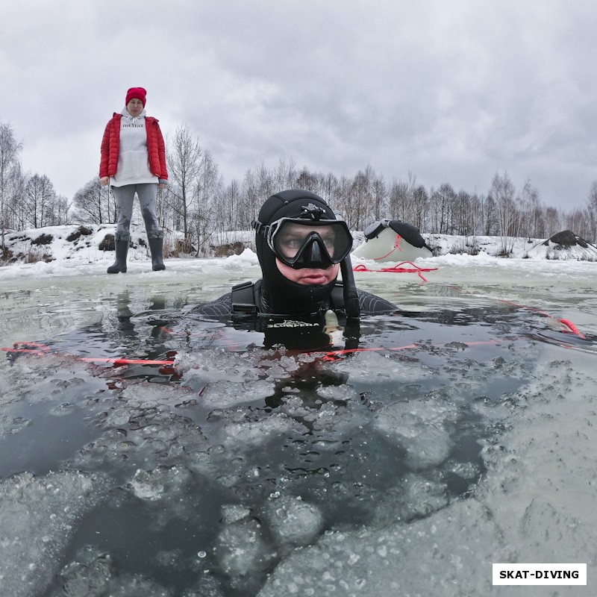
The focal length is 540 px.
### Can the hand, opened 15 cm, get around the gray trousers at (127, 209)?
no

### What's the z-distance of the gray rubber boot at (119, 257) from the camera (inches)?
196.1 in

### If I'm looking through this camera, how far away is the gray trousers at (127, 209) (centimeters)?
483.7 cm

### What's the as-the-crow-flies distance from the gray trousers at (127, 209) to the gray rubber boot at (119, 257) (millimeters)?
457 mm

